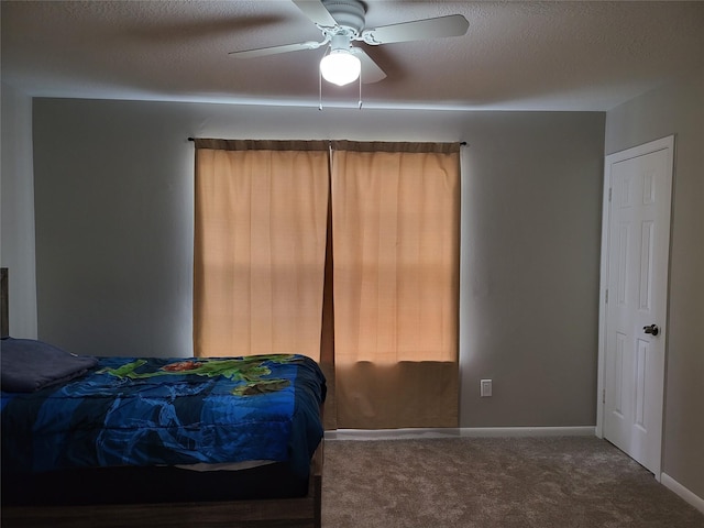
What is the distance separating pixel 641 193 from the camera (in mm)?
3115

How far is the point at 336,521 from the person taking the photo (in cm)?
248

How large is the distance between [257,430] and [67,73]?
2378 millimetres

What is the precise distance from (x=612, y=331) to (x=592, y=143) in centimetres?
138

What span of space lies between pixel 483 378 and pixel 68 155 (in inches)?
133

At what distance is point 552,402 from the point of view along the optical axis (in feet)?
11.9

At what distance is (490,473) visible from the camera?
301 cm

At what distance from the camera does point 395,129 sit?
3.54 metres

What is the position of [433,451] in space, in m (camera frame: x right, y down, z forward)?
(0.56, 1.29, 3.34)

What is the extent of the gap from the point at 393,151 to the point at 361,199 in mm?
415

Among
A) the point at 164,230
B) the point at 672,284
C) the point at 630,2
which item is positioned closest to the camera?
the point at 630,2

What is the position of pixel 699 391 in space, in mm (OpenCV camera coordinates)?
(1864, 682, 2602)

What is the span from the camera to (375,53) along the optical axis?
99.0 inches

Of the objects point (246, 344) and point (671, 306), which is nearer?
point (671, 306)

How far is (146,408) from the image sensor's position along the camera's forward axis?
2.07 m

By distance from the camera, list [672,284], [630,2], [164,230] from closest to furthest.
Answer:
[630,2] → [672,284] → [164,230]

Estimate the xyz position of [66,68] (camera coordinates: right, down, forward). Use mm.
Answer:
(-1638, -1120, 2779)

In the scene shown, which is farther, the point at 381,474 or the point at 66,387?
the point at 381,474

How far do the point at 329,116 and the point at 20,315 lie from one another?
250 cm

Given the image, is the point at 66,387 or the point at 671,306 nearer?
the point at 66,387

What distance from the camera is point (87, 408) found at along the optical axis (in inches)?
80.7

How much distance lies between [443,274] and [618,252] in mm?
1211

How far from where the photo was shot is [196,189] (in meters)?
3.39
